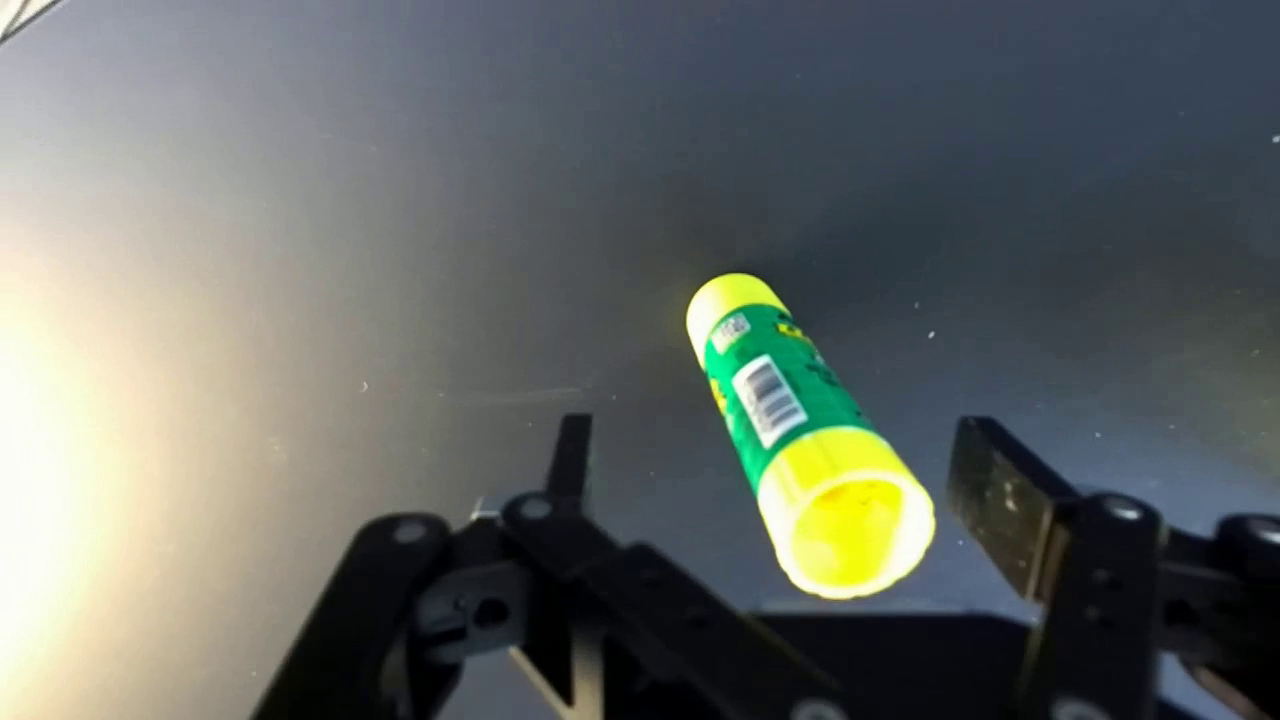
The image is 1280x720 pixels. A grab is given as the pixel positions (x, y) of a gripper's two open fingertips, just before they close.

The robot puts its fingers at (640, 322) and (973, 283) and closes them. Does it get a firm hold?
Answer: No

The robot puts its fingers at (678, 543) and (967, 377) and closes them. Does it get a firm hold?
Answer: Yes

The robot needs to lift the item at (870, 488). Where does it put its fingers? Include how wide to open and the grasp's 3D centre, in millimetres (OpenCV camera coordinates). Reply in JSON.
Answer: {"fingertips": [[706, 503], [916, 395]], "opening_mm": 53, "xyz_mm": [38, 20, 166]}

